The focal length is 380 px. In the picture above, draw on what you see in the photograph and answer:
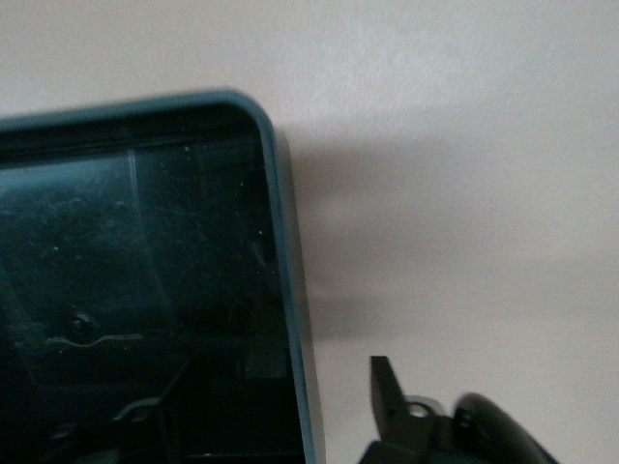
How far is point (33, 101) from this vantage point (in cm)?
20.7

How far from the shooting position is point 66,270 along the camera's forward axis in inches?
9.28

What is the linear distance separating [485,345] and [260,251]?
15.0 cm

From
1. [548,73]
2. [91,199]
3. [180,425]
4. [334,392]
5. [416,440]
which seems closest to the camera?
[416,440]

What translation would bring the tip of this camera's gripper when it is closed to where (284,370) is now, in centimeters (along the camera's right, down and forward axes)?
(-0.7, 3.1, 8.3)

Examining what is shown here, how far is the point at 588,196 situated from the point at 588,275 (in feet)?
0.153

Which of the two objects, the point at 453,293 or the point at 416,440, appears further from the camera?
the point at 453,293

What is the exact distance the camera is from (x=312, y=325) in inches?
9.24

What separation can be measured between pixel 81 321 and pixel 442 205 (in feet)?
0.788

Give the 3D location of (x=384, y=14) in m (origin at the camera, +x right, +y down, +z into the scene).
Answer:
(0.036, -0.108, 0.184)

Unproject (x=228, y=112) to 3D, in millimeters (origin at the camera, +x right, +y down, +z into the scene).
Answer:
(-29, -43, 132)

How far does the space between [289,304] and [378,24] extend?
0.145m

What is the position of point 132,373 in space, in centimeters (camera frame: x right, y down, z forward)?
(-12.3, 9.6, 25.4)

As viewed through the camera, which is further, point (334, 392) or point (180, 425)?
point (334, 392)

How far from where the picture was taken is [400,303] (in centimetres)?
22.6

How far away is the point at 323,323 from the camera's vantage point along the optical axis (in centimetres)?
23.4

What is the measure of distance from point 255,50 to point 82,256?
163mm

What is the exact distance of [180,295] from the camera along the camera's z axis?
23.6 centimetres

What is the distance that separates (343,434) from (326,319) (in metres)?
0.090

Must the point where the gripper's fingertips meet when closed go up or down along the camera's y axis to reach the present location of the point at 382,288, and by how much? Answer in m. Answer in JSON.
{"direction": "up", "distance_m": 0.027}

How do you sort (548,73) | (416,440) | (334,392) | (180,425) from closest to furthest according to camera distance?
(416,440)
(180,425)
(548,73)
(334,392)

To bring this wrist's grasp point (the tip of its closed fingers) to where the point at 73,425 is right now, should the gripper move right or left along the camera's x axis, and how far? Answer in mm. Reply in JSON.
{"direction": "left", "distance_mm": 57}

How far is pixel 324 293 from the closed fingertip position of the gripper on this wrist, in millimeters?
71

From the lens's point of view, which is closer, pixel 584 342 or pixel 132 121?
pixel 132 121

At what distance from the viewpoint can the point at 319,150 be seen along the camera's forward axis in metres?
0.204

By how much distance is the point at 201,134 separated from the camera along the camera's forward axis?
0.204 m

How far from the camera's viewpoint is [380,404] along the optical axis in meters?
0.129
